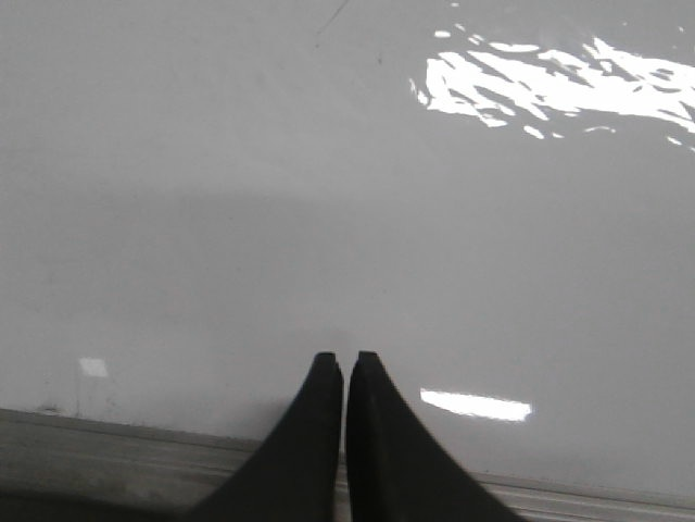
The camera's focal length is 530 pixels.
Q: I'd like the distance from the camera to the spot at (200,143). Report lengths in millimeters.
A: The camera is 172 millimeters from the spot at (200,143).
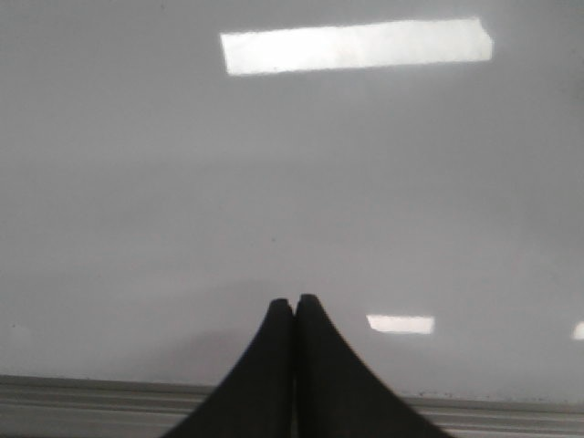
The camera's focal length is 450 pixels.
Q: I'd like the distance from the camera to the spot at (52,310). Report lengths in millimeters.
A: The camera is 159 millimeters from the spot at (52,310).
